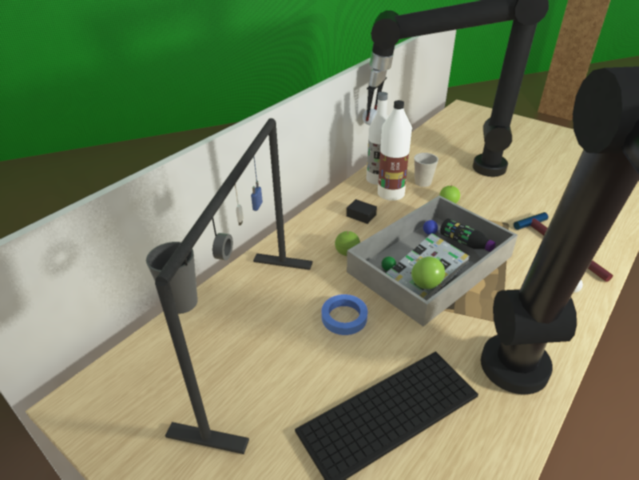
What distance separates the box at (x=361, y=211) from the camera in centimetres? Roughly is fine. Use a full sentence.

Looking through the camera, the box at (x=361, y=211) is about 149 cm away.

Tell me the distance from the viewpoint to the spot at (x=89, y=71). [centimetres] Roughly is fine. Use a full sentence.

The estimated depth of the spot at (x=89, y=71) from the camera is 294 cm.

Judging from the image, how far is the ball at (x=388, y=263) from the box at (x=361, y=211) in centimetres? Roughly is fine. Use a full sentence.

Going straight from the ball at (x=388, y=263) to the box at (x=361, y=211) covers 25 cm.

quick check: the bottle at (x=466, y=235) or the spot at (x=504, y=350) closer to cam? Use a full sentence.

Comparing the bottle at (x=466, y=235) and the spot at (x=504, y=350), the smaller distance from the camera belongs to the spot at (x=504, y=350).

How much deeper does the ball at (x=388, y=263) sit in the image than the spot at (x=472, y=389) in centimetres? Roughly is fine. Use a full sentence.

Seen from the camera, the ball at (x=388, y=263) lies further off than the spot at (x=472, y=389) by about 27 cm.

